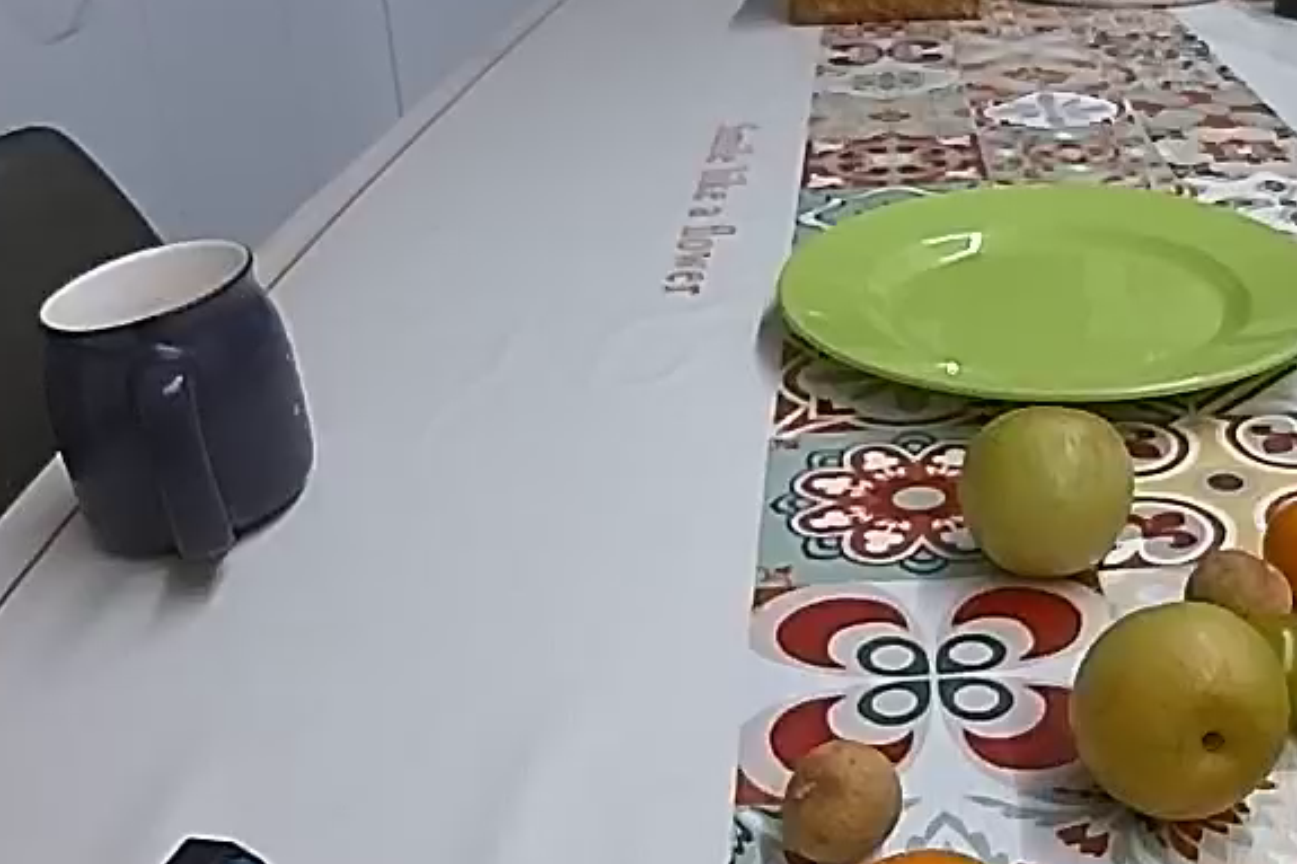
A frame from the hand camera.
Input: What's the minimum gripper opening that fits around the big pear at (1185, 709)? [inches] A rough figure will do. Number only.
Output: 2
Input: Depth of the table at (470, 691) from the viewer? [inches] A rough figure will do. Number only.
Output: 14
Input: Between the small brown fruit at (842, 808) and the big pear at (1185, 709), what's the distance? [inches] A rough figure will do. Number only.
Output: 3
